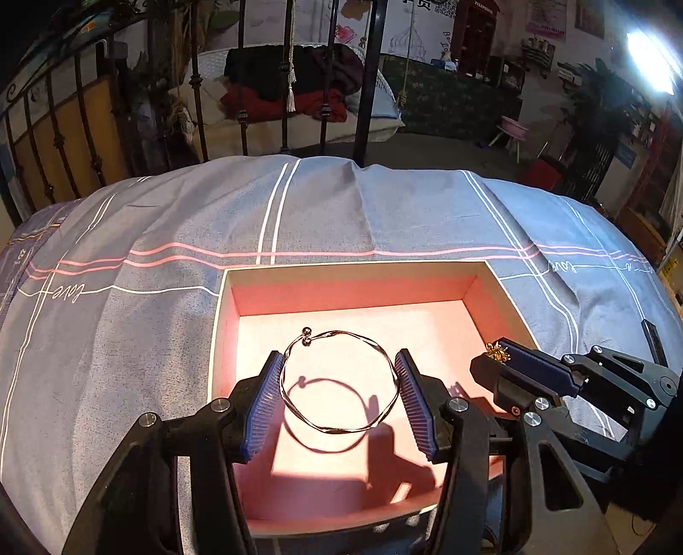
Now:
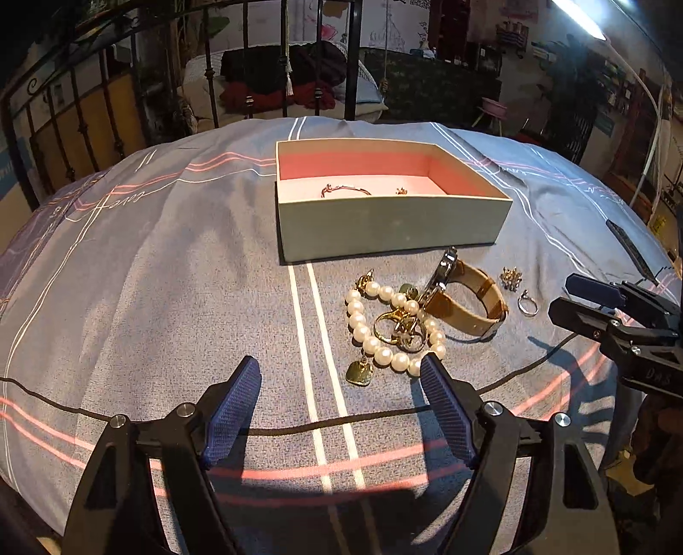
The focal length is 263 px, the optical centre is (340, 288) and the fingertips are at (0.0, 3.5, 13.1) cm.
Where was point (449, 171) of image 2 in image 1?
[492, 307]
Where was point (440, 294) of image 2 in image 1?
out of view
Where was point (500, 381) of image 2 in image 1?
out of view
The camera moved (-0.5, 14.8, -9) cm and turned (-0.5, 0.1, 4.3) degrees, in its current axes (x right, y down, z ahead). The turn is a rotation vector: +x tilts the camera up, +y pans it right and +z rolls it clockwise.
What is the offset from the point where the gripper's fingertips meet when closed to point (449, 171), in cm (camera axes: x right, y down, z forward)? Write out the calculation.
In image 1: (492, 307)
Lens distortion: too large to triangulate
Depth by eye ~ 26.6 cm
Right of the camera ~ 12.6 cm
Down from the camera ~ -13.5 cm
Offset = (right, down, depth) - fingertips = (12.6, -13.5, 26.6) - (0.0, 3.5, 13.1) = (12.6, -17.0, 13.5) cm
Between the fingers? no
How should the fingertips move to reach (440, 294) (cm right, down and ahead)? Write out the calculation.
In image 1: out of view, so can't triangulate
Depth by eye ~ 14.1 cm
Right of the camera ~ 5.6 cm
Down from the camera ~ 0.4 cm
Offset = (right, down, depth) - fingertips = (5.6, 0.4, 14.1) - (0.0, 3.5, 13.1) = (5.6, -3.1, 1.0) cm
Between the fingers? no
